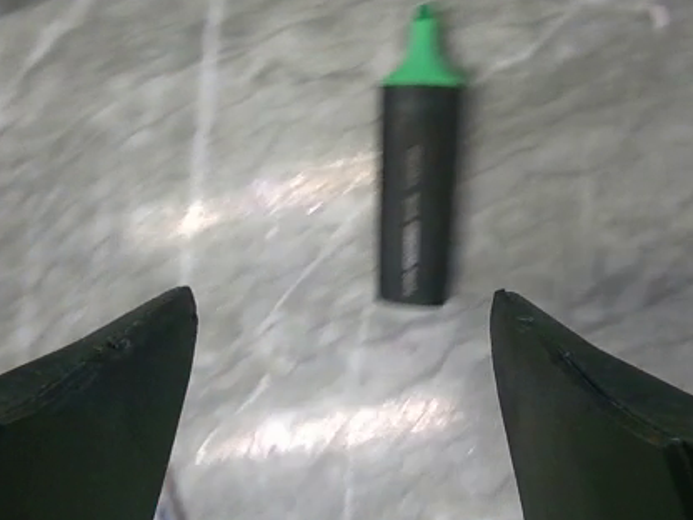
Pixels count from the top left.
**Question:** Ignore everything else; how wide is the stubby black marker (centimeters)?
**Answer:** 2.4 cm.

**Question:** Looking at this picture, how long is the stubby black marker (centimeters)?
**Answer:** 9.6 cm.

**Question:** What's the distance from my viewpoint to the stubby black marker (centimeters)?
**Answer:** 20.8 cm.

